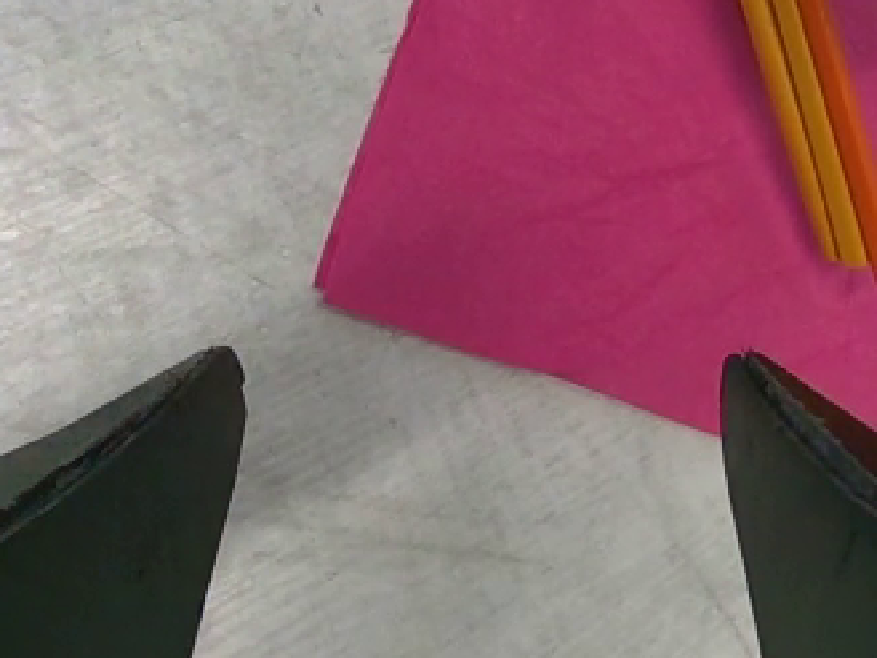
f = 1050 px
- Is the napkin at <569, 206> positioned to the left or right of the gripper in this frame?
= right
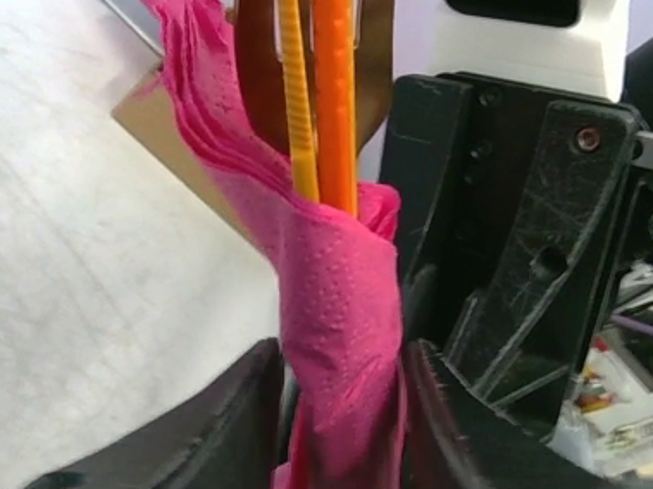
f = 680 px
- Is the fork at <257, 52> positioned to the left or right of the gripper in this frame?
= left
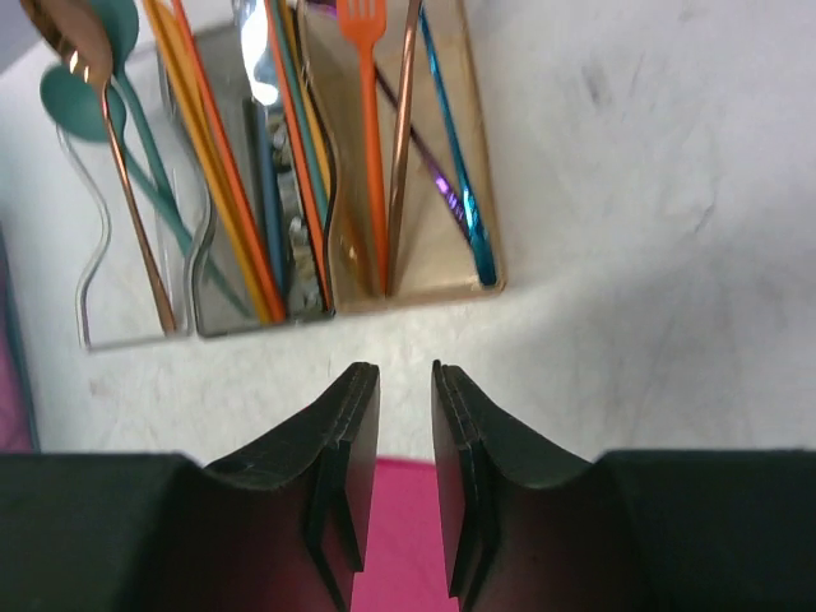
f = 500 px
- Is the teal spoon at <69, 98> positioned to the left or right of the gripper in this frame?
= left
